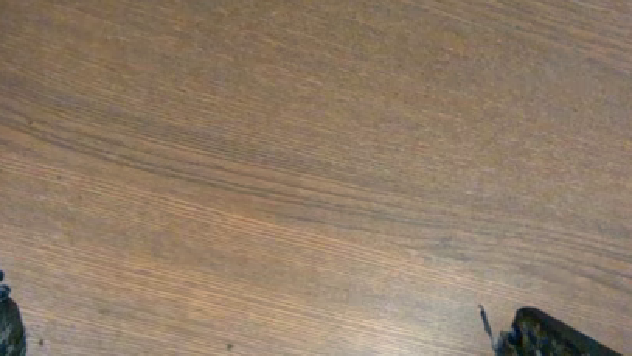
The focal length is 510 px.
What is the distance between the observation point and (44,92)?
0.316m

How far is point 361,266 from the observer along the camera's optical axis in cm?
35.9

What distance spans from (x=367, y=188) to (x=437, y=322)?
10.8cm

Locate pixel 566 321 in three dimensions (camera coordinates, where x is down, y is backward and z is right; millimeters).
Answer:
(105, -391, 183)

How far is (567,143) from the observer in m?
0.390

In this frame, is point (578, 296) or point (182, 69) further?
point (578, 296)

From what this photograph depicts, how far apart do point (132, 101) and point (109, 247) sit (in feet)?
0.322

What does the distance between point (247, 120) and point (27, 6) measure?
0.165 m

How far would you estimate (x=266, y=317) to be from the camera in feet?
1.138

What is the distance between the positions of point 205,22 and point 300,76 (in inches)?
2.96

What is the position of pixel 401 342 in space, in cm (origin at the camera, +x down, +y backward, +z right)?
(11.5, -36.6, 5.9)

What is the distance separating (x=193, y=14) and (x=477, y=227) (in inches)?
9.91

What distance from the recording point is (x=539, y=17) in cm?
38.5

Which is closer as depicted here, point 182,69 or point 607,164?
point 182,69

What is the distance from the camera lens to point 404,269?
366 millimetres

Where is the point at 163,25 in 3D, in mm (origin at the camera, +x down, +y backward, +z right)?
(-104, -331, -104)

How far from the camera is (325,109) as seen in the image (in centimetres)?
35.4

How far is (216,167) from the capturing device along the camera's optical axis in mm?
339

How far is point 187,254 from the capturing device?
13.22 inches

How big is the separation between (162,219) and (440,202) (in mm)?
195

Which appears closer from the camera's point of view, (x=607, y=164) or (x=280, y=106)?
(x=280, y=106)
